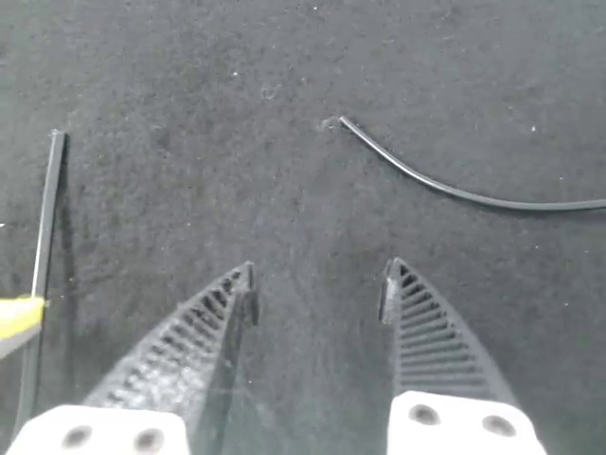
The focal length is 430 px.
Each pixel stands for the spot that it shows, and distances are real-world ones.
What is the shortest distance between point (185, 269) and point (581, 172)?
154mm

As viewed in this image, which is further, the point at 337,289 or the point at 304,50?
the point at 304,50

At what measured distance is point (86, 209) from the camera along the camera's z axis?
0.611ft

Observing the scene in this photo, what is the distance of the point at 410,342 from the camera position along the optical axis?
0.099m

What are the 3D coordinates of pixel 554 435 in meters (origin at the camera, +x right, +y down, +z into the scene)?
(0.082, 0.068, 0.136)

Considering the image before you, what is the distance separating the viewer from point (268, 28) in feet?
0.645

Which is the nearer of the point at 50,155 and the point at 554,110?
the point at 554,110

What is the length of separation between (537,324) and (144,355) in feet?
0.414

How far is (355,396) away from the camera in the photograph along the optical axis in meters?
0.149

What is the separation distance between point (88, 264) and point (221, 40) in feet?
0.379

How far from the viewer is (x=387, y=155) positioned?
0.167 meters

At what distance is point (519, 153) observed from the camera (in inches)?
6.40

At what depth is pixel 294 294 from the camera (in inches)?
6.38

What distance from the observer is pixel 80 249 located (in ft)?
0.594

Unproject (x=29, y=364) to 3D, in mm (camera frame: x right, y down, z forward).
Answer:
(-106, 57, 171)

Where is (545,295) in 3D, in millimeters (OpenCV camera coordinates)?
(85, 25, 148)

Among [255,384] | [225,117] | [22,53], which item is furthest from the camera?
[22,53]

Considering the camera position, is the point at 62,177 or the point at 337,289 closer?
the point at 337,289

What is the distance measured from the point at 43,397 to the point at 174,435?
0.126 meters

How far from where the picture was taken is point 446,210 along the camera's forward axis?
6.35 inches

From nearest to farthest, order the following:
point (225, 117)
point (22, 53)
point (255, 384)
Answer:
point (255, 384), point (225, 117), point (22, 53)

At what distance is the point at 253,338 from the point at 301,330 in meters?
0.018

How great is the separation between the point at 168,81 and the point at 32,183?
7.6 cm
